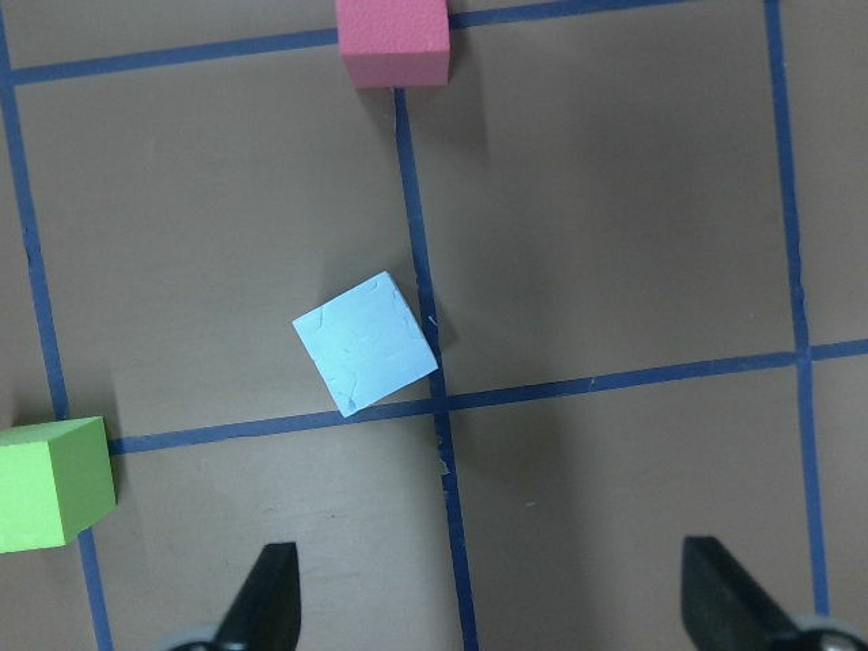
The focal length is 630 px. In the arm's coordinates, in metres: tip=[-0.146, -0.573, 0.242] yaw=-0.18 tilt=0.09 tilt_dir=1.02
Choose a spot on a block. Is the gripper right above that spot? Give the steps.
Block: at (366, 345)
Where the gripper would land: (447, 405)
Offset right in the image ~ -0.046 m
Offset up in the image ~ 0.044 m
Image right, in the arm's axes = (cos(yaw), sin(yaw)) = (cos(-0.18), sin(-0.18)) = (0.984, -0.179)
Image up, in the arm's axes = (-sin(yaw), cos(yaw)) = (0.179, 0.984)
Move = offset right * image right + offset up * image up = -0.046 * (0.984, -0.179) + 0.044 * (0.179, 0.984) = (-0.037, 0.052) m
Target = tip + move = (-0.146, -0.573) + (-0.037, 0.052) = (-0.183, -0.521) m
Distance to move = sqrt((-0.037)**2 + 0.052**2) = 0.064 m
Lined up (within 0.02 m)? 0.064 >= 0.02, so no
